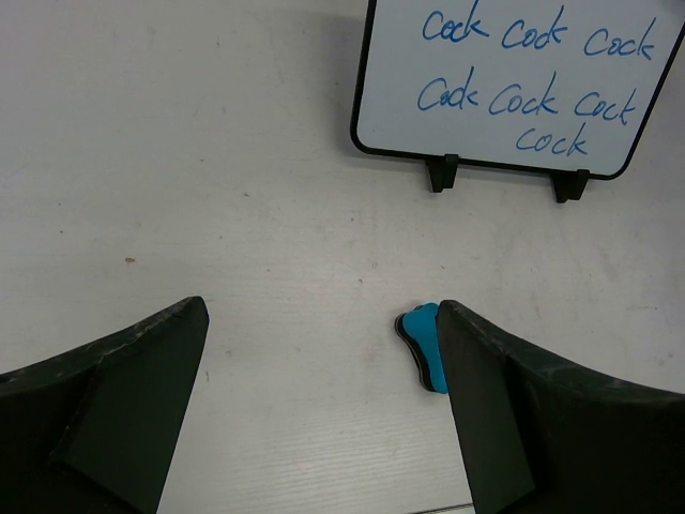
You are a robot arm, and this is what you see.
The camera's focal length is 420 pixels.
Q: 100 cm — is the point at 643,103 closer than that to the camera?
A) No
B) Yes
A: B
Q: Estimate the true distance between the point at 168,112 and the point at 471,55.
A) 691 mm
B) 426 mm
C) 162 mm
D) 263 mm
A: D
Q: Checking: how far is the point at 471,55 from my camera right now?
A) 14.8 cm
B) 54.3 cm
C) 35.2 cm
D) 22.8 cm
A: C
